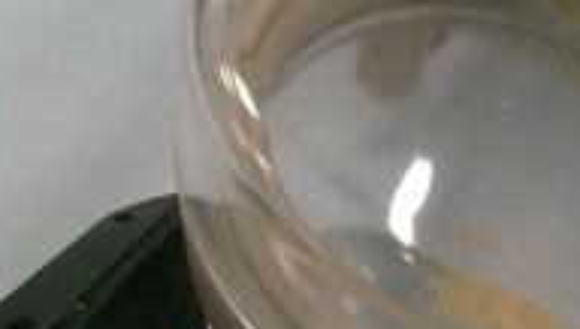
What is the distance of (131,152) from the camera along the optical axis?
18.3 cm

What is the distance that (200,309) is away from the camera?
95 millimetres

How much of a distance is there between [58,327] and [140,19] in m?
0.15

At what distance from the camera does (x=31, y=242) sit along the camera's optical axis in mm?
168

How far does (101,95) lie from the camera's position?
19.3cm

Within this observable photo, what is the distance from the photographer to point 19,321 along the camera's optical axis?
7.1 centimetres

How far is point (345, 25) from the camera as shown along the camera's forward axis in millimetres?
95

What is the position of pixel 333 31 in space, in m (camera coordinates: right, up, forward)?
(0.007, 0.019, 0.095)

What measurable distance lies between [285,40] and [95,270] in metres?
0.04

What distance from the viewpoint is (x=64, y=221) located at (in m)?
0.17

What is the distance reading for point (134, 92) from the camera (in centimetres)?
19.4

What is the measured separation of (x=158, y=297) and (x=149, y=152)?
10.2 cm

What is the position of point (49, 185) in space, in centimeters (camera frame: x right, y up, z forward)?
(-5.9, -0.6, 17.7)

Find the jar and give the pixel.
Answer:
(533, 230)
